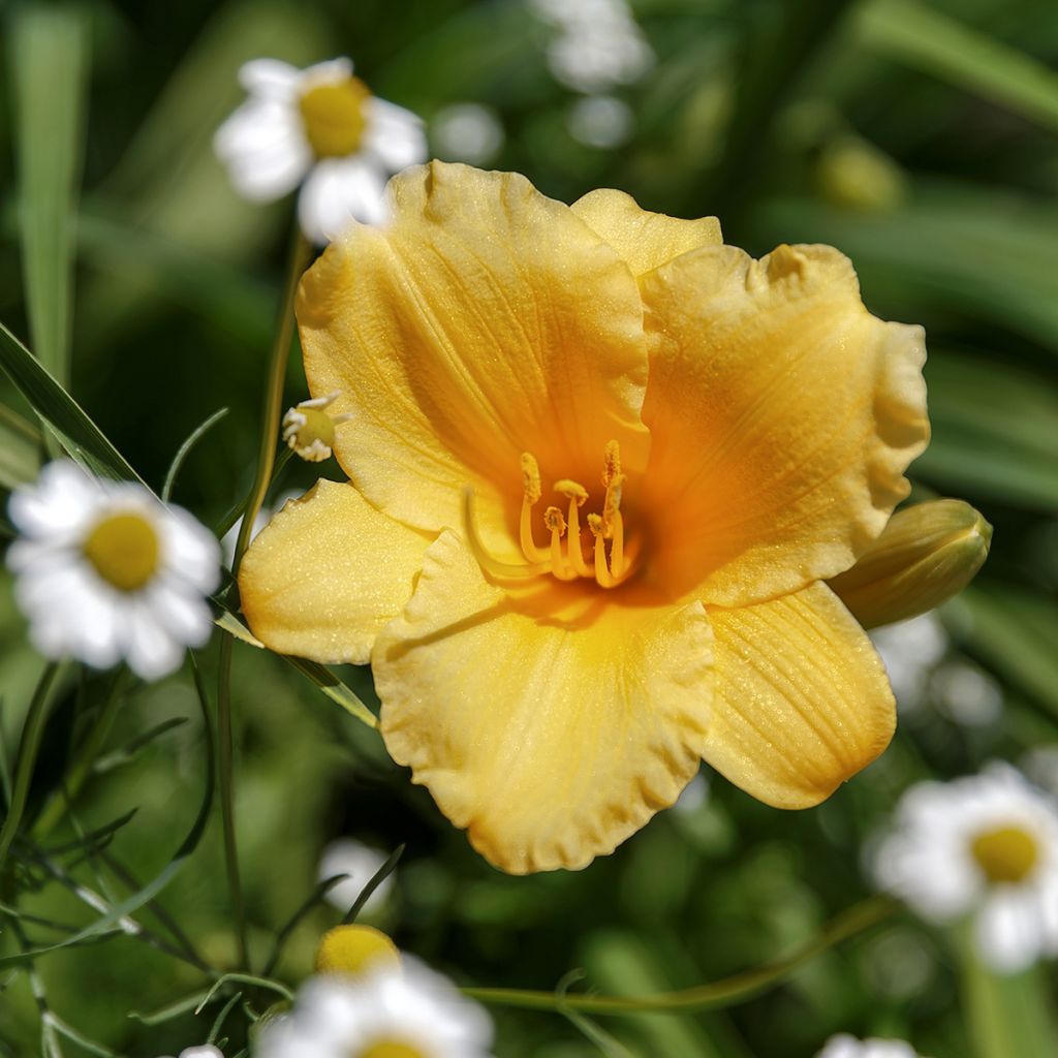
### Give the range difference of the daylily petal @ (473, 346) relative to the white daisy flower @ (112, 572).
approx. 4.0cm

### What is the depth value of the blurred white daisy @ (317, 143)?
approx. 21.5cm

### quick q: the point at (559, 463) under 40cm from the cam? (Y/N)
Y

### Determine whether the point at (849, 374) is positioned at a distance of less than 30cm from the camera. (Y/N)
Y

### What's the distance to the point at (540, 634) from the camera position?
approx. 23.1cm

